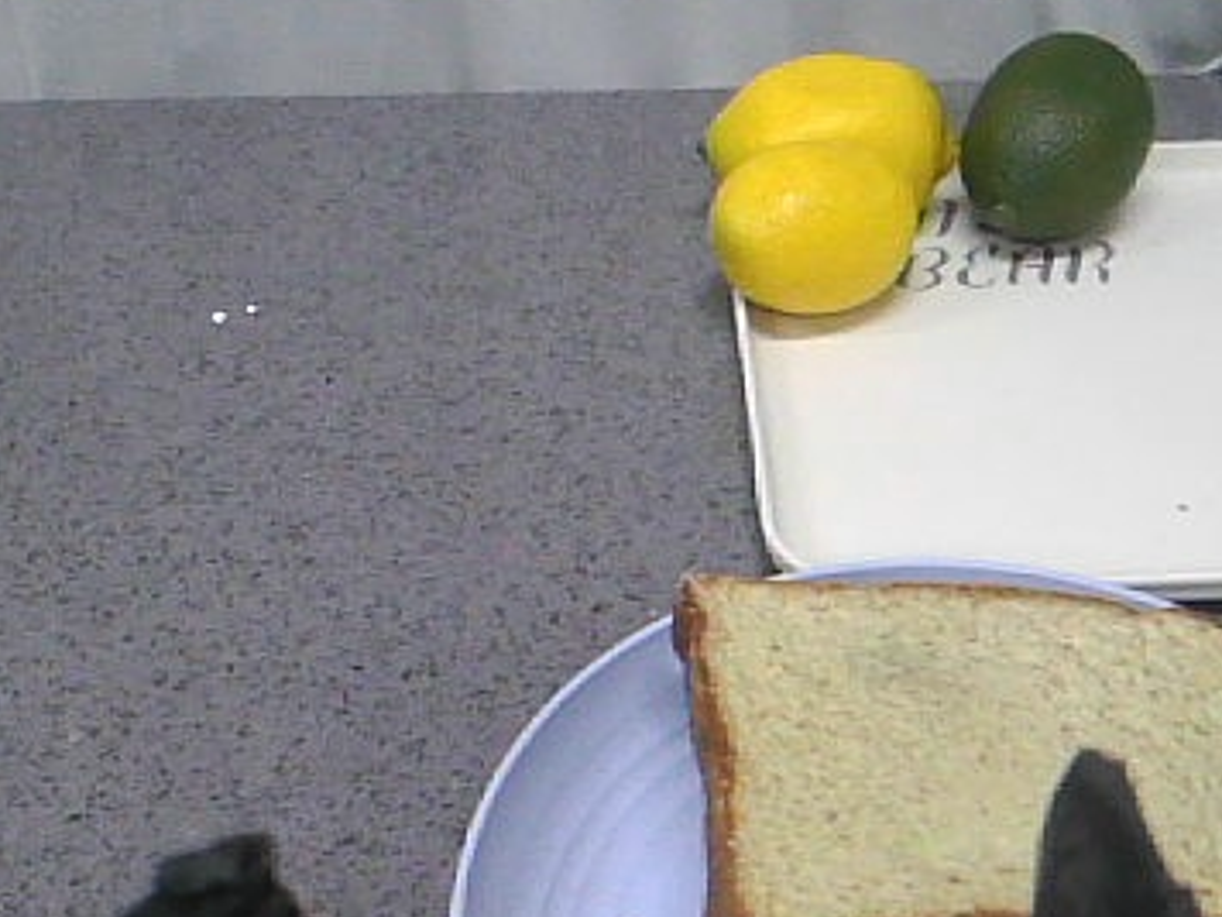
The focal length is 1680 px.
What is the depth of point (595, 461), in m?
0.527
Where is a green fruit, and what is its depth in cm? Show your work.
Location: (1062, 121)
Edge pixels: (1008, 233), (1104, 43)
Size in pixels = sqrt((1104 - 1008)^2 + (233 - 43)^2) = 213 px
Real size ≈ 7.4 cm
Depth = focal length * real size / size in pixels = 1680 * 7.4 / 213 = 58.4 cm
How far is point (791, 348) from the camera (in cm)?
57.4
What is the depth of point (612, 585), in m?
0.481
